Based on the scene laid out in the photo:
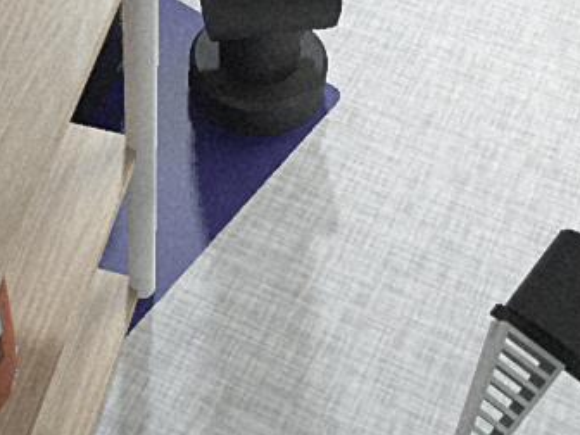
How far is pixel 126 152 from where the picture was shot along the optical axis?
24.94 inches

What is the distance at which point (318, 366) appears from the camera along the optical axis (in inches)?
29.36

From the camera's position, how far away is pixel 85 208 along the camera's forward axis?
2.004 feet

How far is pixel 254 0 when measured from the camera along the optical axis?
74.5cm

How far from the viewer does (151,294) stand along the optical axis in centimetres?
75.9

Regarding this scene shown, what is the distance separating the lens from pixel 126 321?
73.8cm

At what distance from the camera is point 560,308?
0.497 meters

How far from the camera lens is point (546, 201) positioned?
83.4cm
